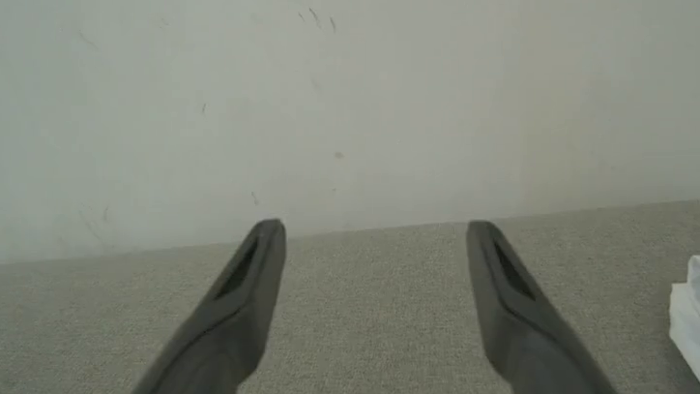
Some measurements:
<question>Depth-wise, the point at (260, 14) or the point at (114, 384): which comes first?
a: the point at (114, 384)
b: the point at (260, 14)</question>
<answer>a: the point at (114, 384)</answer>
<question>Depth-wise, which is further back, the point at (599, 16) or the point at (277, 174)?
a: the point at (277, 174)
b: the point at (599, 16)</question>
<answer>a: the point at (277, 174)</answer>
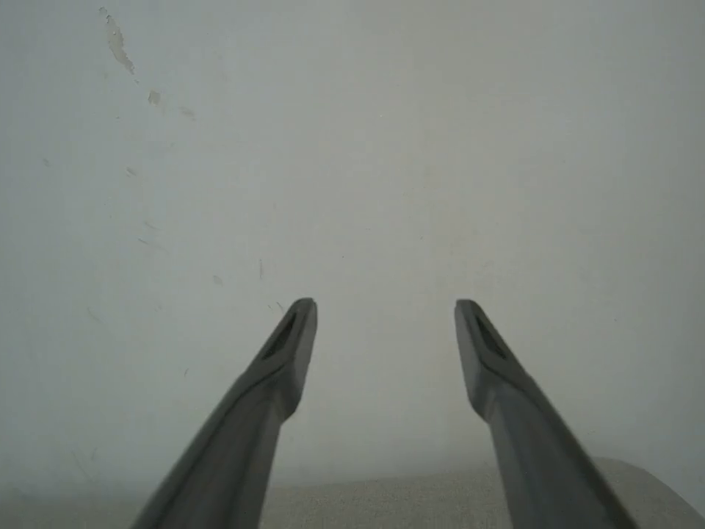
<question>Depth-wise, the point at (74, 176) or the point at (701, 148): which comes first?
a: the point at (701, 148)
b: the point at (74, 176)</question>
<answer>a: the point at (701, 148)</answer>
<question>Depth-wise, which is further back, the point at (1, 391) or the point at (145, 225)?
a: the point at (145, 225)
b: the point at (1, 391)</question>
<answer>b: the point at (1, 391)</answer>
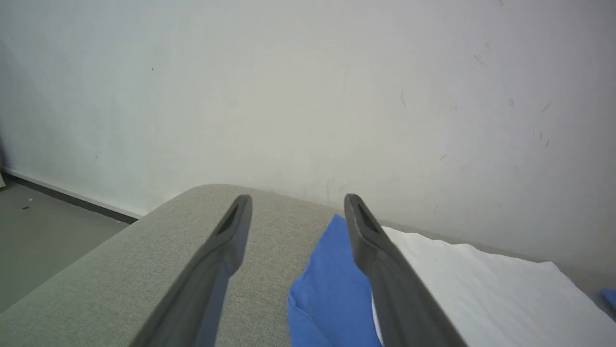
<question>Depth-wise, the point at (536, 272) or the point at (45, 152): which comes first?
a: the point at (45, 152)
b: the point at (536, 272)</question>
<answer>b: the point at (536, 272)</answer>
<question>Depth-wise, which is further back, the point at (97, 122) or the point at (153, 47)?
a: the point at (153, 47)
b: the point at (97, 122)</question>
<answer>b: the point at (97, 122)</answer>
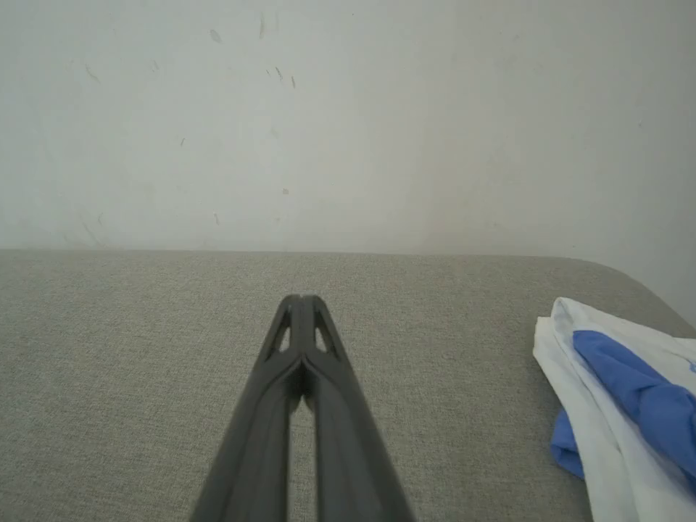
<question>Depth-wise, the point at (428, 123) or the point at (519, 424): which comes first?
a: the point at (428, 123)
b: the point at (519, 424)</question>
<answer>b: the point at (519, 424)</answer>
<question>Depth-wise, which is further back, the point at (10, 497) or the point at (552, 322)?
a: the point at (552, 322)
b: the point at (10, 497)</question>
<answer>a: the point at (552, 322)</answer>
